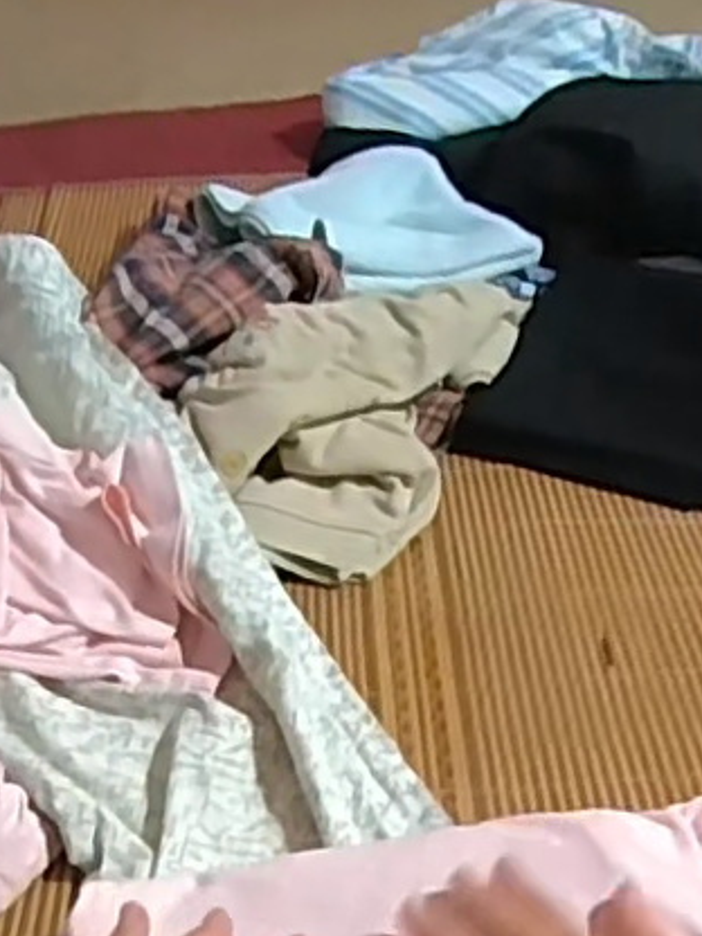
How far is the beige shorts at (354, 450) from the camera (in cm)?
81.5
